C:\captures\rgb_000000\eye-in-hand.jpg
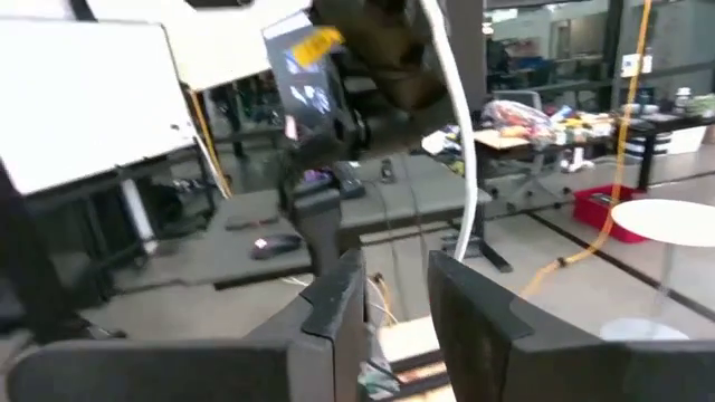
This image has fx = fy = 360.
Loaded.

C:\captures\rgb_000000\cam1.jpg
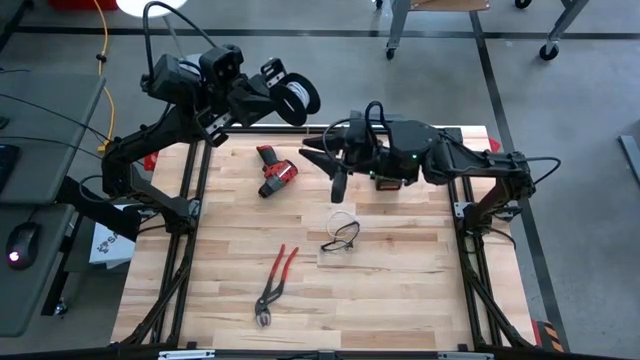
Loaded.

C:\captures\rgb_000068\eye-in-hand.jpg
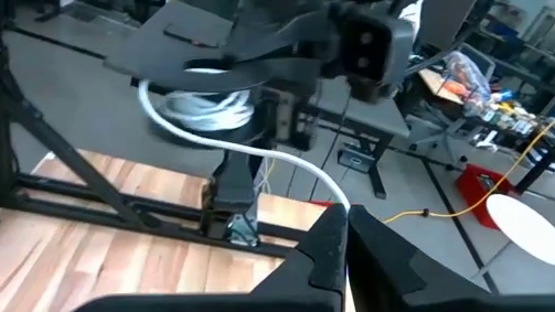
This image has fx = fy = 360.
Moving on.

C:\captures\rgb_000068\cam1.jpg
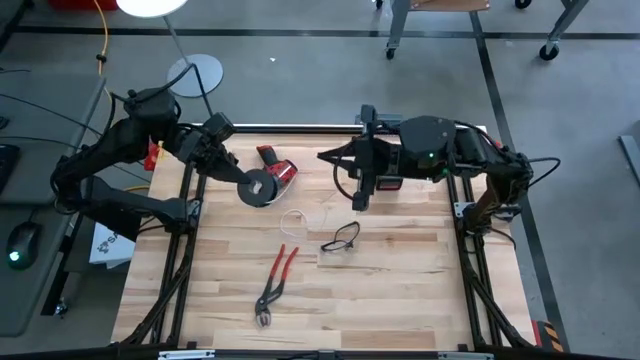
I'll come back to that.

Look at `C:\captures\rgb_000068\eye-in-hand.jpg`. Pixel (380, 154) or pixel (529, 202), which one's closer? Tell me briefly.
In the comparison between pixel (529, 202) and pixel (380, 154), the closer to the camera is pixel (380, 154).
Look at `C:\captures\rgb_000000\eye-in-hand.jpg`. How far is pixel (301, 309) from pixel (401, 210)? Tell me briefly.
Measured in 3D, the distance from pixel (301, 309) to pixel (401, 210) is 0.85 m.
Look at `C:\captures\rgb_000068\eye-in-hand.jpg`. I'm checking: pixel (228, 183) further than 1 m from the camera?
no
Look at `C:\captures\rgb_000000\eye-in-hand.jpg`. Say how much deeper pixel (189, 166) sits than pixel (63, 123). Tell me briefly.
The range offset of pixel (189, 166) beyond pixel (63, 123) is 1.05 m.
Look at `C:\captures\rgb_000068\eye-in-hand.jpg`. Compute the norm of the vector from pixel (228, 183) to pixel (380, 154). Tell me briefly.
Pixel (228, 183) and pixel (380, 154) sit about 2.19 m from each other.
